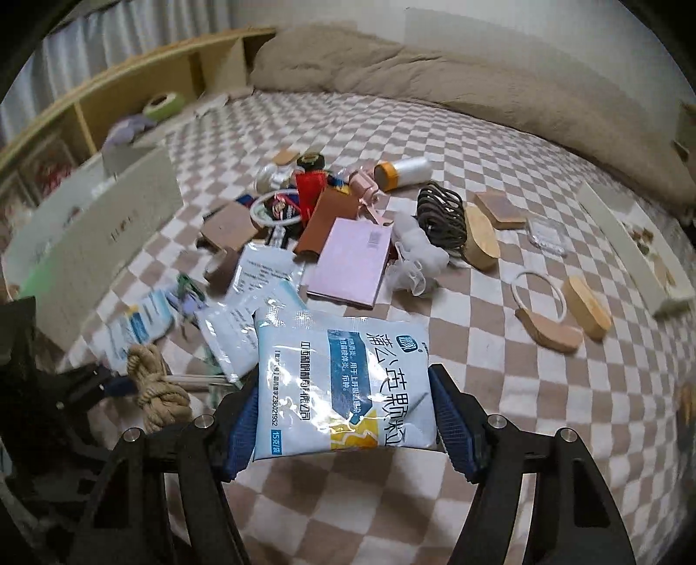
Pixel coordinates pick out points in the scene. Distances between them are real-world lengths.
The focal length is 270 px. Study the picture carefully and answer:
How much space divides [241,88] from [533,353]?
1.23 metres

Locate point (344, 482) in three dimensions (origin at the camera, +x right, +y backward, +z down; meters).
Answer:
(-0.004, -0.155, 0.127)

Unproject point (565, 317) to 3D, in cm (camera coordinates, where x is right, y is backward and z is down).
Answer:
(24.7, -23.5, 2.2)

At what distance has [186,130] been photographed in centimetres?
56.5

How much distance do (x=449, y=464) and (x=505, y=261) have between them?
24.0 centimetres

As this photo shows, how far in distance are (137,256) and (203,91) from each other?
1094 mm

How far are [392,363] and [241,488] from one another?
5.95 inches

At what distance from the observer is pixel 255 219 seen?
11.61 inches

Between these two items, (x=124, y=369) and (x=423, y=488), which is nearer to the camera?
(x=423, y=488)

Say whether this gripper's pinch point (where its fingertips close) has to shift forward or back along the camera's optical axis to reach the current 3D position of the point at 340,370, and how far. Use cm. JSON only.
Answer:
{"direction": "back", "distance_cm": 2.7}

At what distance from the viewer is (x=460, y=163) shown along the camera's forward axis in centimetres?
43.3

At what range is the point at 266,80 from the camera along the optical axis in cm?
72.9

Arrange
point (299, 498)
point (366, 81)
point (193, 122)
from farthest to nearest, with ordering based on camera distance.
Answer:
1. point (366, 81)
2. point (193, 122)
3. point (299, 498)

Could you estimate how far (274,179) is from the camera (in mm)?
349

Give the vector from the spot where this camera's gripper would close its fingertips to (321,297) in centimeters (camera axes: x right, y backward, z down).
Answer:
(-2.9, -12.7, -3.8)

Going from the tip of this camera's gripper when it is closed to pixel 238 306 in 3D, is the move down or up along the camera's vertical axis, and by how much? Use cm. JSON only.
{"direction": "up", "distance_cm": 3.0}

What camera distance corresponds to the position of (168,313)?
23.1cm

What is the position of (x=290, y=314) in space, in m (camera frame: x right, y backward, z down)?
(-0.026, -0.116, 0.007)

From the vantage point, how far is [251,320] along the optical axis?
0.704 ft

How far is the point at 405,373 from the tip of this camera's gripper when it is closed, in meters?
0.03

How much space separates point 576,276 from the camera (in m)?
0.25

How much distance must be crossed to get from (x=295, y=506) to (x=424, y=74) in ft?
3.46

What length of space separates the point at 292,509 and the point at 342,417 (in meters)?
0.12

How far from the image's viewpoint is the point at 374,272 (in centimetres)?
25.6

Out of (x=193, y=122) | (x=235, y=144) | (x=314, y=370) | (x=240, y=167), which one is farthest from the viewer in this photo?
(x=193, y=122)

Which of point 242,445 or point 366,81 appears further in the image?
point 366,81
